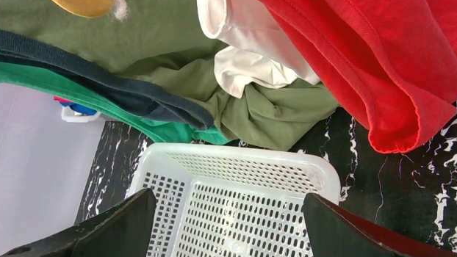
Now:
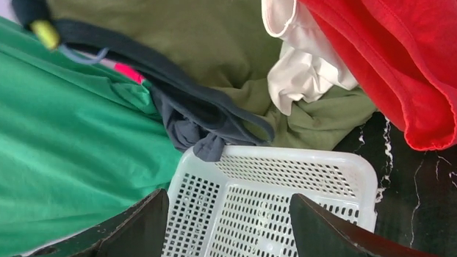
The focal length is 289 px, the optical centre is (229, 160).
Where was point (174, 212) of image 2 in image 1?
hidden
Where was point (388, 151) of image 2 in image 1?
[353, 148]
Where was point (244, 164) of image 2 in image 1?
[207, 163]
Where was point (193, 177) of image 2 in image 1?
[156, 176]
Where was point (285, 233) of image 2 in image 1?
[251, 233]
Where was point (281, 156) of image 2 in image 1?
[244, 157]
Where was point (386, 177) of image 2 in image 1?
[351, 175]
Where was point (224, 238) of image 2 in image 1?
[190, 238]
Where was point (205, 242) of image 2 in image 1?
[171, 243]
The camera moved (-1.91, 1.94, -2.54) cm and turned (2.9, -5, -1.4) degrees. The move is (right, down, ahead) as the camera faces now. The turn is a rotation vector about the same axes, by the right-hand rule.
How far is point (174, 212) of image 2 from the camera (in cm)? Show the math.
In image 1: hidden, so can't triangulate
Estimated depth ≈ 52.9 cm
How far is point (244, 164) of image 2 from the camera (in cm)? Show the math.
In image 1: (207, 163)
Lens distortion: small
Without the rotation = (207, 163) rotated by (-2.9, 5, 1.4) degrees = (232, 177)
Shift in y = 177 − 164 = 13 px
Pixels from centre = 177 − 160 = 17 px
Depth = (focal length × move down − pixels from centre × move ahead) ÷ shift = (289 × 1.94 − 17 × (-2.54)) ÷ 13 = (560.66 − (-43.18)) ÷ 13 = 603.84 ÷ 13 = 46.4 cm
